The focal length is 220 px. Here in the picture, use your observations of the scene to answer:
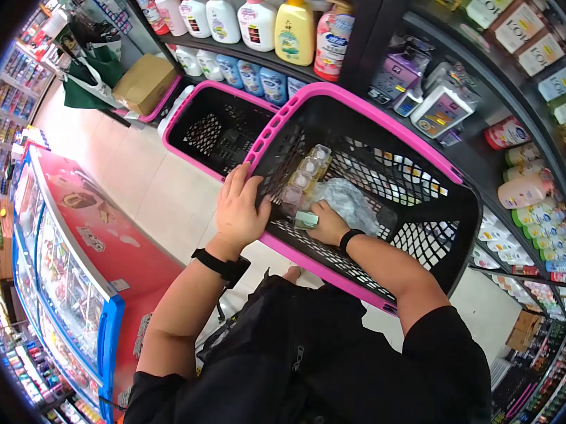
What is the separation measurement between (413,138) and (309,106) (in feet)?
0.842

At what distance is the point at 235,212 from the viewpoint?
14.67 inches

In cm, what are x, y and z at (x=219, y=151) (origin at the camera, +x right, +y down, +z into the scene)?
(-39.9, -37.3, 127.7)

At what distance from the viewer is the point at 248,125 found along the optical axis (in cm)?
106.9

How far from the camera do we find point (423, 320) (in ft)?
0.789

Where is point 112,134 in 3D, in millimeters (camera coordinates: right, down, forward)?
(-1404, -614, 1287)

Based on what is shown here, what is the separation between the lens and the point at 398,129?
409mm

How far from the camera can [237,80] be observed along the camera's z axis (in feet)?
2.646

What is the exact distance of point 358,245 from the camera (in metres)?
0.456

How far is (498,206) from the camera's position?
0.454m

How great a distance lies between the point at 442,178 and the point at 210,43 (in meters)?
0.881

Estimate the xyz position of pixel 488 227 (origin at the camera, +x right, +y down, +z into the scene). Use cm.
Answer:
(91.2, 7.8, 64.4)

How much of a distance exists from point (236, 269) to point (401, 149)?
46.1cm

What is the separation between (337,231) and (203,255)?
310 millimetres

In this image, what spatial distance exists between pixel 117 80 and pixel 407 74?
129.2cm

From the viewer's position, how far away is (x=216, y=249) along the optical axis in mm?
360

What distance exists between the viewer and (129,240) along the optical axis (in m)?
1.037

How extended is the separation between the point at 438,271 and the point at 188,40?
47.18 inches
